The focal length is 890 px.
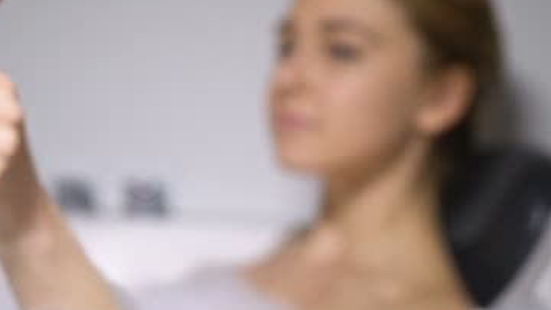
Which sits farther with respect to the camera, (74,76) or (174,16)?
(174,16)

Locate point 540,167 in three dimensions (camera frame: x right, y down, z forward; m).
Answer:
(0.34, 0.02, 1.17)

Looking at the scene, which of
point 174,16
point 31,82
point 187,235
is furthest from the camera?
point 187,235

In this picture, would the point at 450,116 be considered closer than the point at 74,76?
No

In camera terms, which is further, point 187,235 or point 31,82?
point 187,235

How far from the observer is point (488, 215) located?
46.1 inches

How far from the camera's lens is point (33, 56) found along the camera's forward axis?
0.54 metres

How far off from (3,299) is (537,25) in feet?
3.19

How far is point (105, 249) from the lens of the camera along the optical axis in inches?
33.9

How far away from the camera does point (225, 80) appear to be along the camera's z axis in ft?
4.46

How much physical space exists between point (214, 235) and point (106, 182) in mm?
218

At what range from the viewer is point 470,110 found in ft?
4.17

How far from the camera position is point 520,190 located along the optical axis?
1158 millimetres

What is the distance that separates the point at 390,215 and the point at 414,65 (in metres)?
0.21

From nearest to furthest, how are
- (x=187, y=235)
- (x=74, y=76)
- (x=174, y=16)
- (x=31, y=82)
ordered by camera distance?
1. (x=31, y=82)
2. (x=74, y=76)
3. (x=174, y=16)
4. (x=187, y=235)

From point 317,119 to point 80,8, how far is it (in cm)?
51

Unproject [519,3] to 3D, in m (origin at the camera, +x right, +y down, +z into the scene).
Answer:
(0.35, -0.22, 1.33)

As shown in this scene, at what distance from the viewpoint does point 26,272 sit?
56cm

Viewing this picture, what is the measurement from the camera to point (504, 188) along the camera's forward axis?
1.18 m

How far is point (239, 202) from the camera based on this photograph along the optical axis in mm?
1468

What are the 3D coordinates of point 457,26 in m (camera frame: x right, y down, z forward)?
(0.24, -0.17, 1.20)

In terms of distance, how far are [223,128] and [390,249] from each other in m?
0.35

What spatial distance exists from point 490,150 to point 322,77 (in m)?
0.30
